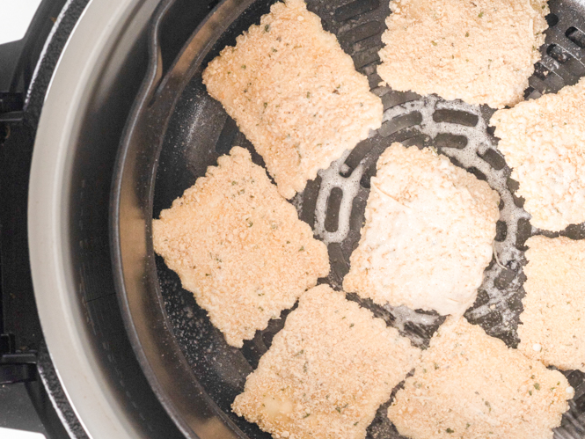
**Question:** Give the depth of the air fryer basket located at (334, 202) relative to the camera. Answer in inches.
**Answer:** The range from the camera to the air fryer basket located at (334, 202) is 18.6 inches.

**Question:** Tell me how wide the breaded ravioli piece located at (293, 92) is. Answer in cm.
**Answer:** To fit around the breaded ravioli piece located at (293, 92), the fingers should spread 5.5 centimetres.

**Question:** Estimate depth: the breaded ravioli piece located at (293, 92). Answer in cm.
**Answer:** The range from the camera to the breaded ravioli piece located at (293, 92) is 46.3 centimetres.

